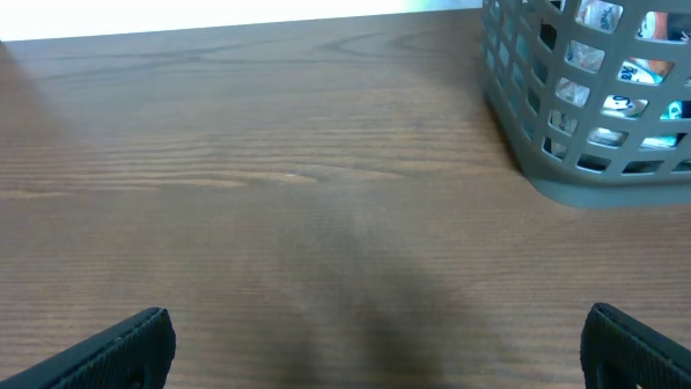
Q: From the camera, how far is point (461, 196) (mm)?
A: 300 millimetres, roughly.
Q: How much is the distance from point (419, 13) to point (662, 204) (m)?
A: Around 0.409 metres, point to point.
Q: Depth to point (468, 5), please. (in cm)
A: 55.0 centimetres or so.
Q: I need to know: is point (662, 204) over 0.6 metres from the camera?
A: No
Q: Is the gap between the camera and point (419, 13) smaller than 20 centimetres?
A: No
